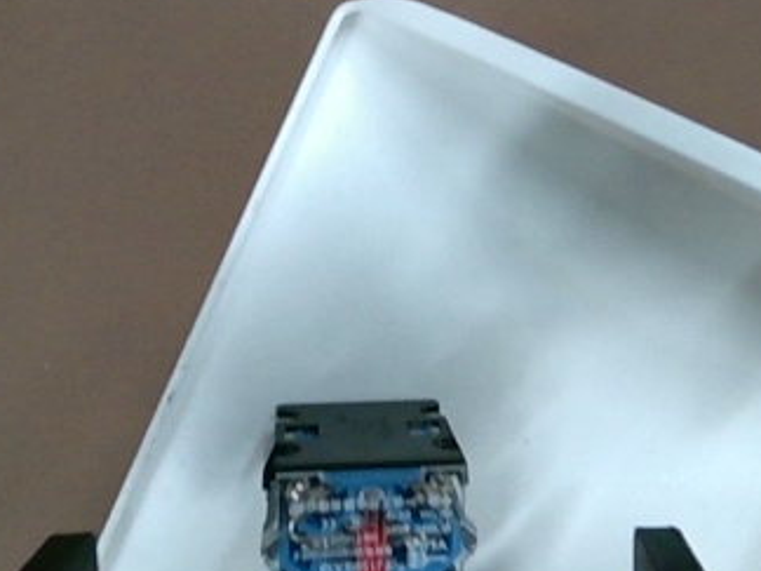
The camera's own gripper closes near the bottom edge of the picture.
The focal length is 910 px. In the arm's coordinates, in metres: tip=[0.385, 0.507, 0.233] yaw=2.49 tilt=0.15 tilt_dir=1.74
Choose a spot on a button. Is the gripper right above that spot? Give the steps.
Button: at (367, 534)
Where the gripper would land: (365, 543)
Error right in the image ≈ 0.000 m
Error up in the image ≈ 0.009 m
Image right, in the arm's axes = (cos(yaw), sin(yaw)) = (cos(2.49), sin(2.49)) = (-0.795, 0.606)
Image up, in the arm's axes = (-sin(yaw), cos(yaw)) = (-0.606, -0.795)
Move = error right · image right + error up · image up = 0.000 · (-0.795, 0.606) + 0.009 · (-0.606, -0.795) = (-0.005, -0.007) m
Goal = tip + move = (0.385, 0.507) + (-0.005, -0.007) = (0.380, 0.500) m
Distance to move = √((-0.005)² + (-0.007)²) = 0.009 m
Lined up (within 0.02 m)? 0.009 < 0.02, so yes
